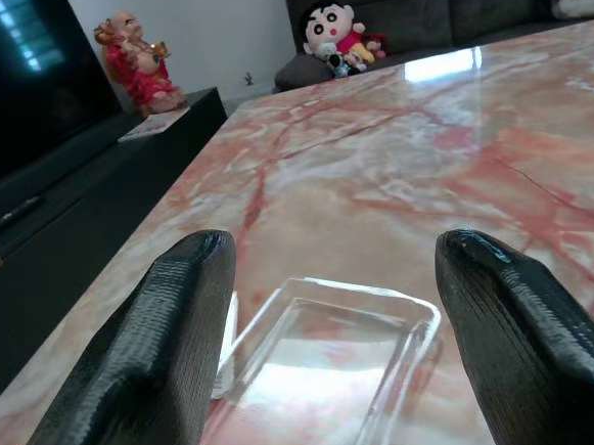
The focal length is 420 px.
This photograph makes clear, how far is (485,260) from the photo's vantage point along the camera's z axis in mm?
81

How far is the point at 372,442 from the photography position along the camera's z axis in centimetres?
20.0

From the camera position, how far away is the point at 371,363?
23.7 centimetres

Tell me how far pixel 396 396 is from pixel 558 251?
0.151 meters

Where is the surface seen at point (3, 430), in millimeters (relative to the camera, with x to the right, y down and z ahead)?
(-190, 135, 275)

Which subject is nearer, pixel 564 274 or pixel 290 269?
pixel 564 274

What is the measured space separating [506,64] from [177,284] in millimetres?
693

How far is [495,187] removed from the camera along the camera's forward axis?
1.153 feet

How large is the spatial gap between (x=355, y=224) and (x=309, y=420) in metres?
0.182

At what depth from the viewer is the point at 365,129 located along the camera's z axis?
1.793 ft

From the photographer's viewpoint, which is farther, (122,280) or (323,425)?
(122,280)

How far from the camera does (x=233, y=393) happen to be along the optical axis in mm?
247

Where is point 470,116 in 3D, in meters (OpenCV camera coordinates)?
(0.212, -0.130, 0.493)

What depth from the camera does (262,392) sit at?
24.2 centimetres

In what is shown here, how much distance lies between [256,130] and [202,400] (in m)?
0.633

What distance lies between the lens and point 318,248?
0.347 meters

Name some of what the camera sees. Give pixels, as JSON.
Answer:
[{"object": "clear plastic tray", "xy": [328, 362]}]

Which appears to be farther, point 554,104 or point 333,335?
point 554,104
